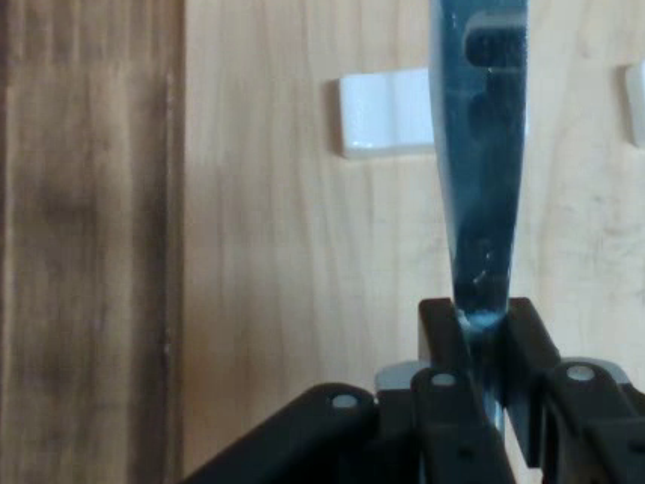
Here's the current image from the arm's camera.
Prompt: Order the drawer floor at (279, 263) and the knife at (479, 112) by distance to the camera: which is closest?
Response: the knife

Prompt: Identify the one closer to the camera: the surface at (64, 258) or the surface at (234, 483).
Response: the surface at (234, 483)

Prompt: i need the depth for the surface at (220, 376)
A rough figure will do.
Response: 14 inches

